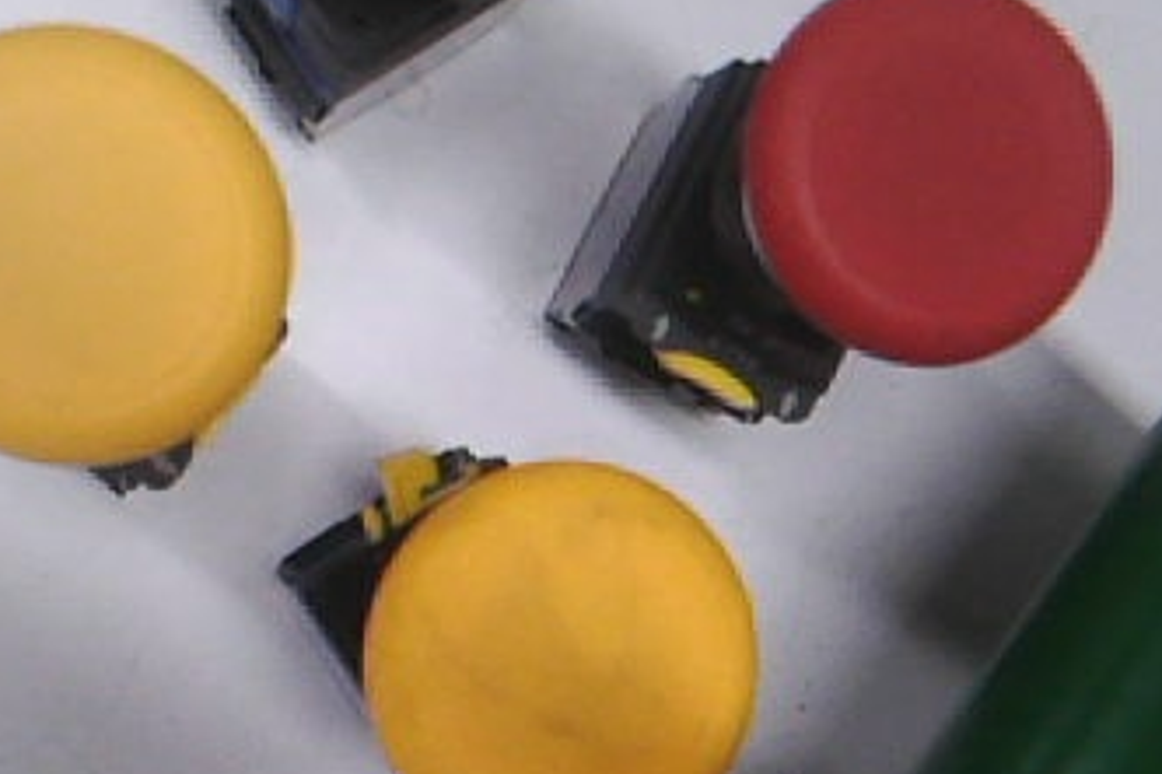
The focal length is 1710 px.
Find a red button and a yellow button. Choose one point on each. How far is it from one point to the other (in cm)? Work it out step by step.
Red button: at (925, 148), depth ≈ 16.9 cm
Yellow button: at (68, 218), depth ≈ 15.0 cm
Gap in the image plane ≈ 8.0 cm
Depth gap = 16.9 - 15.0 = 1.9 cm
Straight-line distance = sqrt(gap in the image plane^2 + depth gap^2) = sqrt(8.0^2 + 1.9^2) = 8.2 cm
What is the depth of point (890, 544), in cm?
25.1
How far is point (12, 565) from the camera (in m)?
0.22
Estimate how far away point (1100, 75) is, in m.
0.26
